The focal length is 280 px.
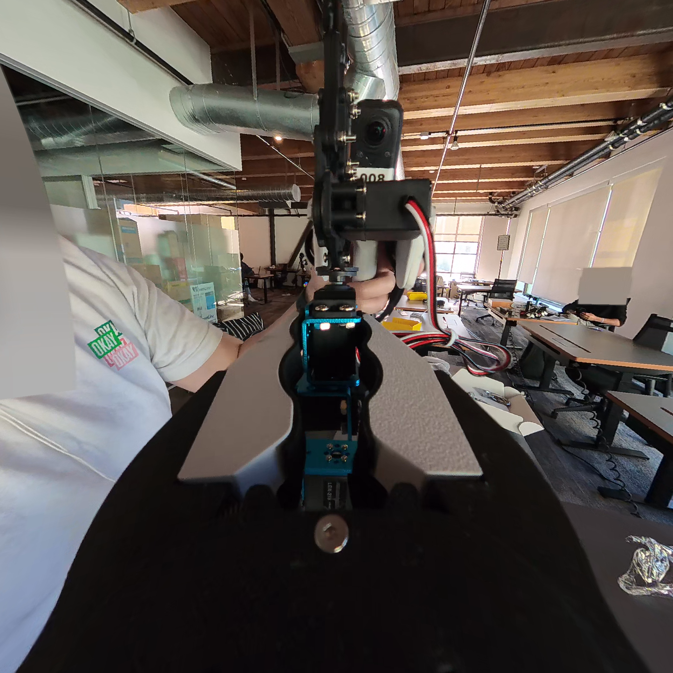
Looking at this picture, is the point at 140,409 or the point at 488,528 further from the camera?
the point at 140,409

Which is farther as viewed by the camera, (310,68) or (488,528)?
(310,68)

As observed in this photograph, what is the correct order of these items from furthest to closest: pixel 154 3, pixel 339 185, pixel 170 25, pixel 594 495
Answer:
pixel 170 25 > pixel 154 3 > pixel 594 495 > pixel 339 185

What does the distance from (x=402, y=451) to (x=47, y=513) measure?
326 mm

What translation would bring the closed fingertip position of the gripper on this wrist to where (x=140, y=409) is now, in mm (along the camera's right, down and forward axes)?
(-233, 101, 185)

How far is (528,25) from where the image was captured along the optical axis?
7.590 ft

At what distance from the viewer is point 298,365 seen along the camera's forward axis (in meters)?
0.110

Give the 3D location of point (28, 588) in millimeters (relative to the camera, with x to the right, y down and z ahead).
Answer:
(-237, 194, 217)

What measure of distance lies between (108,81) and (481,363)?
16.605 feet

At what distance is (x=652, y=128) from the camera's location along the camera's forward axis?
3.402m

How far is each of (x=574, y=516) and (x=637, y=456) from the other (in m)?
2.648

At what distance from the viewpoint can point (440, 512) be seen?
5.8 cm

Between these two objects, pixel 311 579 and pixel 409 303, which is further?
pixel 409 303

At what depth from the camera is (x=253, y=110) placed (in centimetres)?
244.7

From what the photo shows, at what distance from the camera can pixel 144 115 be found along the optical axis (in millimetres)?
2368

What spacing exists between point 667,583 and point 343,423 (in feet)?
1.550

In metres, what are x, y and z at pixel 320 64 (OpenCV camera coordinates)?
(-0.123, -2.103, 2.185)

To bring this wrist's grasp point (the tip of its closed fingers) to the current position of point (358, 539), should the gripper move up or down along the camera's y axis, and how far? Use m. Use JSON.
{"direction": "down", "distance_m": 0.049}

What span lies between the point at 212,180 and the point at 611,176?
6557 millimetres

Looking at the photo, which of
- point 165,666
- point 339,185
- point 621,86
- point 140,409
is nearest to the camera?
point 165,666

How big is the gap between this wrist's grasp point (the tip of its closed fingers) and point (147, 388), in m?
0.324

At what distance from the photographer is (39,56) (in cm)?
169.4

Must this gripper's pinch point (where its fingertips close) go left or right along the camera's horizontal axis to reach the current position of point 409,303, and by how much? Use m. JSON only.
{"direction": "right", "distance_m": 1.088}

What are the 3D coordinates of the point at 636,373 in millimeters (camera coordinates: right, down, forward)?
(2114, 261, 1991)

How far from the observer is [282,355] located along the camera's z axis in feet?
0.328

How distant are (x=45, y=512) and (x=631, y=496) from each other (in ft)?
9.036

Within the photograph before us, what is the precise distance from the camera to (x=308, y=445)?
13.8 centimetres
